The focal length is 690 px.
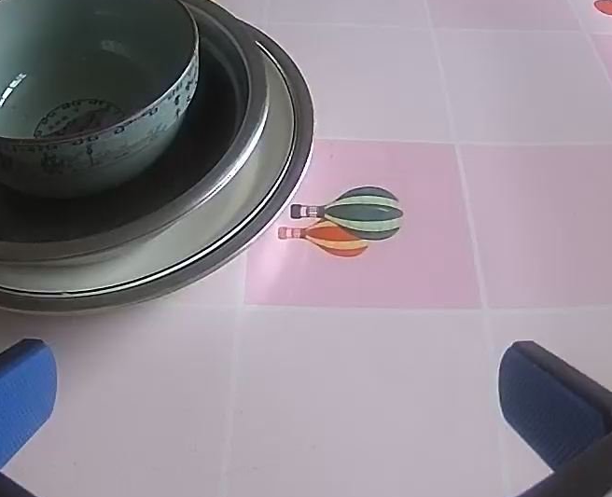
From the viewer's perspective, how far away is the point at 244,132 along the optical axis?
0.27 m

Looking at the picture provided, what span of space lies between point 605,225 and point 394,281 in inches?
4.41

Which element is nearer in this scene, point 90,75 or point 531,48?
point 90,75

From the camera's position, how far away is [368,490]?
9.55 inches

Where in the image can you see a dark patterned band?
[132,131]

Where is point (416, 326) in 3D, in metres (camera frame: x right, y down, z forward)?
(0.046, 0.033, 0.286)

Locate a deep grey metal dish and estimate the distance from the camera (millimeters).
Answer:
(209, 137), 284 millimeters

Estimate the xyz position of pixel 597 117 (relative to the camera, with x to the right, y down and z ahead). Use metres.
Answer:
(0.165, -0.071, 0.365)

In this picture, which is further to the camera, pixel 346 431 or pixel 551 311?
pixel 551 311

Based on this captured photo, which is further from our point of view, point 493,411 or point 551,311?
point 551,311

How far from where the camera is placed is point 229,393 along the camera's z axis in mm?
265

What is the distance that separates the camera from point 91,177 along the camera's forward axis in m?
0.26

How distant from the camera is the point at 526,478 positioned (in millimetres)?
241

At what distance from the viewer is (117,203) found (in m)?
0.27

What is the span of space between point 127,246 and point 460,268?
0.475 feet

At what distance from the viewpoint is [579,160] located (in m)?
0.35

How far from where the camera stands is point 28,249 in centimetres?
23.8

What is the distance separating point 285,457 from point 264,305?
6.8 cm

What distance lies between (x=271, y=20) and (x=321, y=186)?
0.14m
